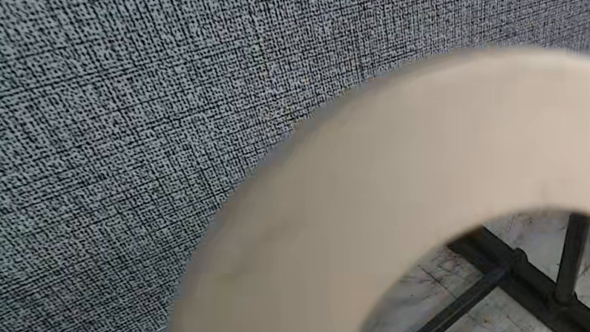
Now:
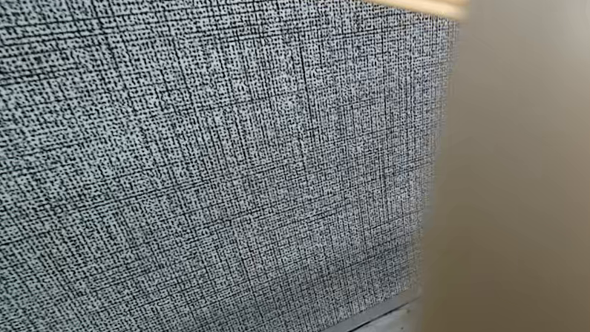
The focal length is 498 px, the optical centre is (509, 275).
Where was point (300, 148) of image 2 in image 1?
[253, 25]
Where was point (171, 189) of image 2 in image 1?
[97, 75]
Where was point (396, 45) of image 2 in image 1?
out of view
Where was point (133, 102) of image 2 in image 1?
out of view
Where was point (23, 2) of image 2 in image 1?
out of view
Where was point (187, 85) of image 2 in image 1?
out of view
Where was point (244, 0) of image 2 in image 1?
out of view
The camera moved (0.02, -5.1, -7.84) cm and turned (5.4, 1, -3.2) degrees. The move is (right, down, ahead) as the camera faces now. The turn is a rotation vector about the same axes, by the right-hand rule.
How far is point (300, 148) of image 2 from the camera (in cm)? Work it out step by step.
In image 1: (253, 25)
Lens distortion: small, but non-square pixels can throw off triangulation
Depth: about 54.0 cm
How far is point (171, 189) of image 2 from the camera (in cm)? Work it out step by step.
In image 1: (97, 75)
Lens distortion: small, but non-square pixels can throw off triangulation
Depth: about 47.7 cm
